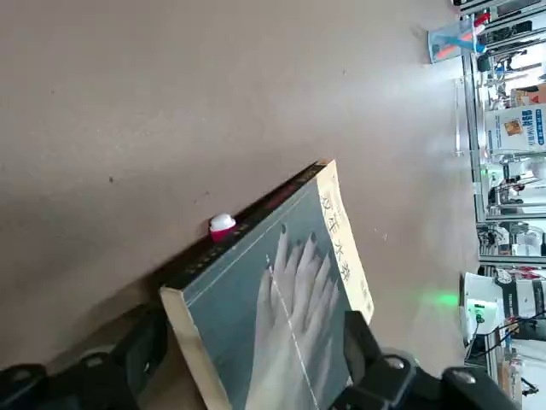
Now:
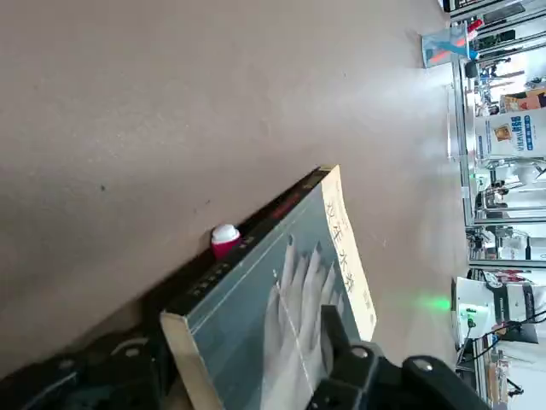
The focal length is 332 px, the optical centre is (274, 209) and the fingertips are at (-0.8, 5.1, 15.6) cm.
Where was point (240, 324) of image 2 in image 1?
[233, 301]
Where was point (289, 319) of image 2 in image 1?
[282, 301]
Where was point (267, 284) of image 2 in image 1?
[260, 268]
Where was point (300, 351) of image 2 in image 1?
[293, 331]
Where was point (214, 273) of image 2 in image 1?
[209, 255]
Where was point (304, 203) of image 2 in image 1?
[299, 195]
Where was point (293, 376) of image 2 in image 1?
[286, 352]
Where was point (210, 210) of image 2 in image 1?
[208, 201]
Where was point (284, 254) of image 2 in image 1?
[277, 242]
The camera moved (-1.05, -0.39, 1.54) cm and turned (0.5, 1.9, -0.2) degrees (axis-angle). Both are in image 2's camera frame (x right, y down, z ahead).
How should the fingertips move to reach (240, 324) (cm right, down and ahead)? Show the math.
Match in image 1: (233, 301)
Lens distortion: small
Without the rotation = (233, 301) rotated by (-0.5, -1.9, 0.2) degrees = (221, 304)
Disparity in y = 304 - 324 = -20 px
Pixels from centre = 304 - 209 = 95 px
Depth = (focal length * move down - pixels from centre * move ahead) / disparity = (332 * (-0.39) - 95 * 1.54) / (-20) = (-129.48 - 146.3) / (-20) = -275.78 / (-20) = 13.8 cm
Right of the camera = (x - centre x) * depth / focal length = (240 - 274) * 13.8 / 332 = -1.4 cm
Down from the camera = (y - centre y) * depth / focal length = (324 - 209) * 13.8 / 332 = 4.8 cm
From the fingertips = (right, down, depth) - fingertips = (-1.4, 4.8, 13.8) - (-0.8, 5.1, 15.6) = (-0.6, -0.3, -1.8) cm
Between the fingers? yes
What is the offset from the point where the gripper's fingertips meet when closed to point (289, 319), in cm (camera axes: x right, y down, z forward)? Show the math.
Match in image 1: (282, 301)
Lens distortion: small
Without the rotation = (282, 301) rotated by (-0.5, -1.9, 0.2) degrees = (271, 304)
Disparity in x = 271 - 289 = -18 px
Pixels from centre = 271 - 274 = -3 px
Depth = (focal length * move right - pixels from centre * move ahead) / disparity = (332 * (-1.05) - (-3) * 1.54) / (-18) = (-348.6 - (-4.62)) / (-18) = -343.98 / (-18) = 19.1 cm
Right of the camera = (x - centre x) * depth / focal length = (289 - 274) * 19.1 / 332 = 0.9 cm
Down from the camera = (y - centre y) * depth / focal length = (319 - 209) * 19.1 / 332 = 6.3 cm
From the fingertips = (right, down, depth) - fingertips = (0.9, 6.3, 19.1) - (-0.8, 5.1, 15.6) = (1.7, 1.2, 3.5) cm
Between the fingers? no
